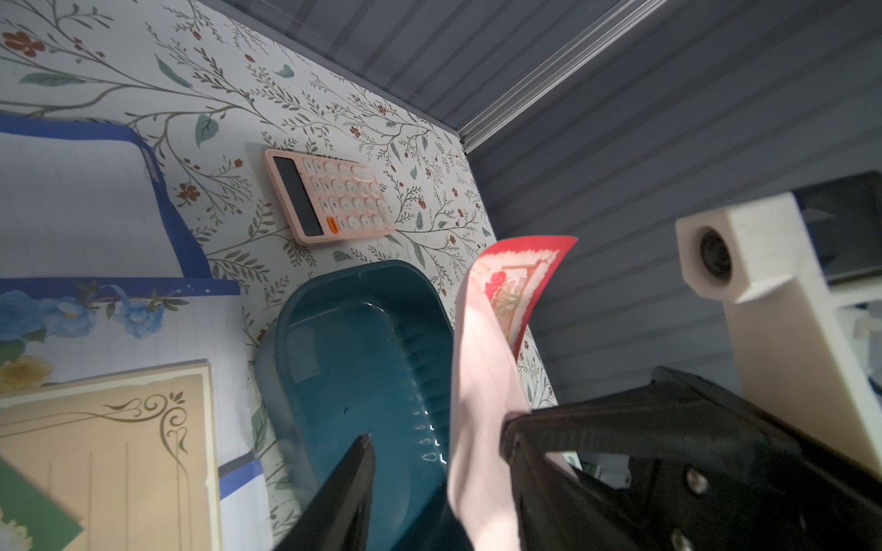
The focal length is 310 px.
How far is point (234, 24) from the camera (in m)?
0.31
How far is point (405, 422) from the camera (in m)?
0.30
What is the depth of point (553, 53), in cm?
59.4
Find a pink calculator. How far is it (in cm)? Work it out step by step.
Location: (329, 195)
Edge pixels: (325, 157), (335, 241)
Size in pixels = √((335 − 325)² + (241 − 157)²) = 85 px
Actual size ≈ 8.8 cm
Distance from the camera = focal length × actual size / size in pixels = 310 × 8.8 / 85 = 32.1 cm
